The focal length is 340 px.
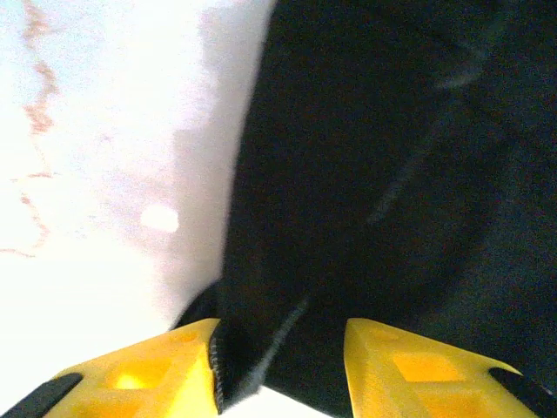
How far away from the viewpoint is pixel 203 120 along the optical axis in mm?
94

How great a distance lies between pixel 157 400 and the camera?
5.6 centimetres

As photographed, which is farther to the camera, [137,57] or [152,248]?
[152,248]

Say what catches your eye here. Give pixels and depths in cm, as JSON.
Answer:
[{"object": "black t-shirt", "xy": [365, 174], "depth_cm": 9.0}]

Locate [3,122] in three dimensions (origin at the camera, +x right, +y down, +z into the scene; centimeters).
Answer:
(-7.3, -2.3, 9.0)

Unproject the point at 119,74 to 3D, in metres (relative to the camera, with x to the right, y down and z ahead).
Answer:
(-0.041, -0.035, 0.088)

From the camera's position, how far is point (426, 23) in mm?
81

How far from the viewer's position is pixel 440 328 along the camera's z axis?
104mm

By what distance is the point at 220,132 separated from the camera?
9.6cm

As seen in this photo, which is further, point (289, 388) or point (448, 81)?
point (289, 388)

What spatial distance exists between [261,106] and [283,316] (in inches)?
2.28

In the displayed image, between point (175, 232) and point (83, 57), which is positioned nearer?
point (83, 57)

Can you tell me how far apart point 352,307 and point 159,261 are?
0.062 metres

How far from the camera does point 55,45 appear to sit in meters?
0.085

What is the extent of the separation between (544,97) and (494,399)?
0.257ft

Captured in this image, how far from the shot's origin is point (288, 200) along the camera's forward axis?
0.302 ft

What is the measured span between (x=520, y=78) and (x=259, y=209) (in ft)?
0.251

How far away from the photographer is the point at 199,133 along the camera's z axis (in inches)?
3.76
